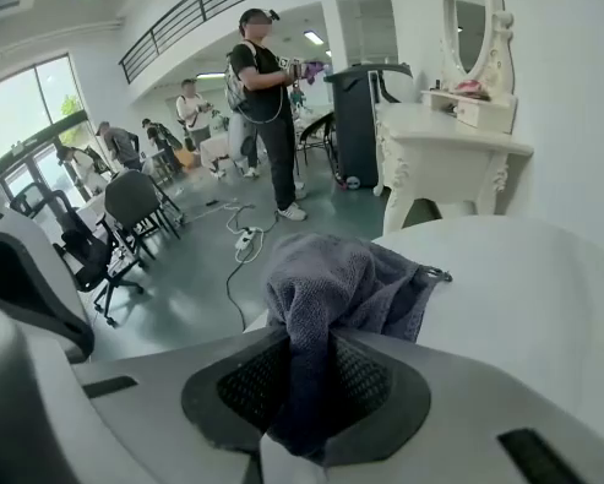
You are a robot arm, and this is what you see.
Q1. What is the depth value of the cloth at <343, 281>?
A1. 10.3 centimetres

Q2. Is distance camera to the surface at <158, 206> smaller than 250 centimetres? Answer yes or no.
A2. Yes

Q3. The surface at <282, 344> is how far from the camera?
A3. 8.9 centimetres

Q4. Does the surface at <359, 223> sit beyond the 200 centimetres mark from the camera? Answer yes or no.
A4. No

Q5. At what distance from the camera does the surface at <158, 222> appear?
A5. 187.1 centimetres

